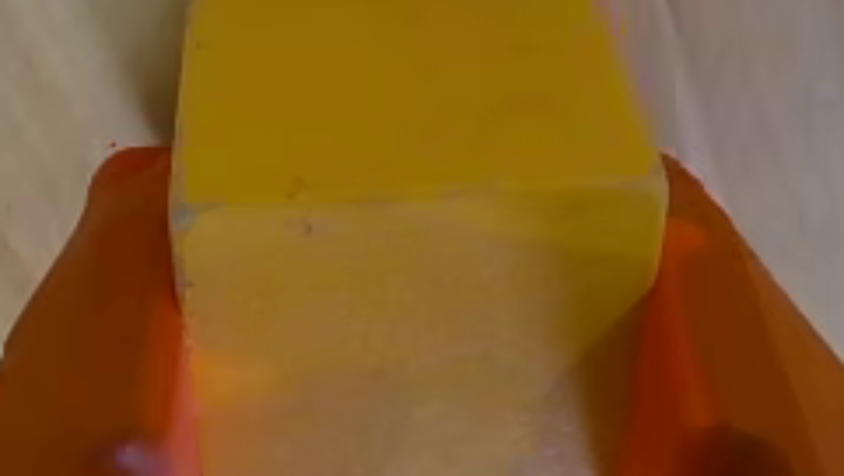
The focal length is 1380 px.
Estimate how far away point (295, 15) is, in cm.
12.8
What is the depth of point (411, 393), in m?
0.12
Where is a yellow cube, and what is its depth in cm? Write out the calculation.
Pixel: (422, 180)
Endpoints: (177, 253), (660, 227)
Size in the image = √((660 - 177)² + (253 - 227)²) = 484 px
True size ≈ 4.0 cm
Depth = focal length · true size / size in the image = 1380 · 4.0 / 484 = 11.4 cm
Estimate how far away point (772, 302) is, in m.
0.12
